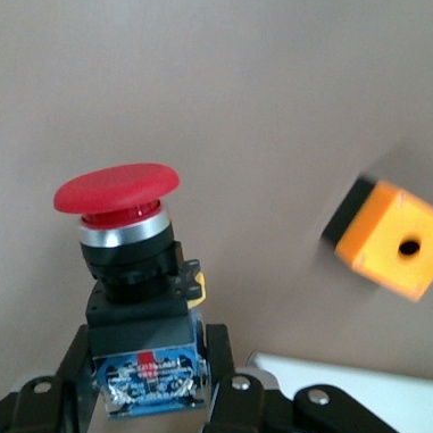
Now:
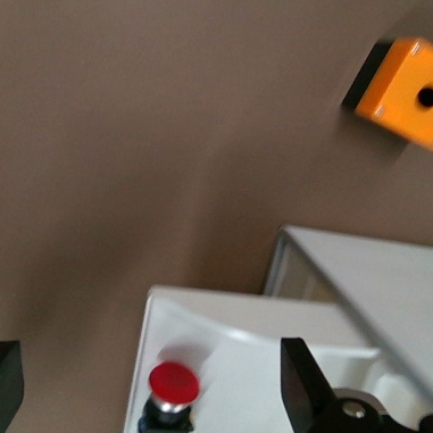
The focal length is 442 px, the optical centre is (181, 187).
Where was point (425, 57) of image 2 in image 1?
[408, 209]
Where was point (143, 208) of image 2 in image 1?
hidden
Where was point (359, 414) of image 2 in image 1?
on the gripper
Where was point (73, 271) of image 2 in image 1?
hidden
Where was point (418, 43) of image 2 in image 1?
[401, 195]
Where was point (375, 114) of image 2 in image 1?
[356, 261]
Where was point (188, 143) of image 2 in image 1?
hidden
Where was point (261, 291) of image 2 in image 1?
hidden
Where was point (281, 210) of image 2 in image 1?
[254, 339]
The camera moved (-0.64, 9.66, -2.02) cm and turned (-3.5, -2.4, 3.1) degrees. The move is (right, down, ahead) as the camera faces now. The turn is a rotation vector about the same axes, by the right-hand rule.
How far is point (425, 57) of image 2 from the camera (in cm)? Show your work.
Same point in image 1: (408, 209)
Lens distortion: small
Corrected for the turn = (408, 209) rotated by (3.5, 2.4, -3.1) degrees = (432, 169)
Parallax in y = 169 − 57 = 112 px
Pixels from centre = 169 − 187 = -18 px
Depth = (focal length × move down − pixels from centre × move ahead) / parallax = (442 × 9.66 − (-18) × (-2.02)) / 112 = (4269.72 − 36.36) / 112 = 4233.36 / 112 = 37.8 cm
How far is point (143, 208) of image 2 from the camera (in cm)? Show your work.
Same point in image 1: hidden, so can't triangulate
Estimated depth ≈ 45.5 cm
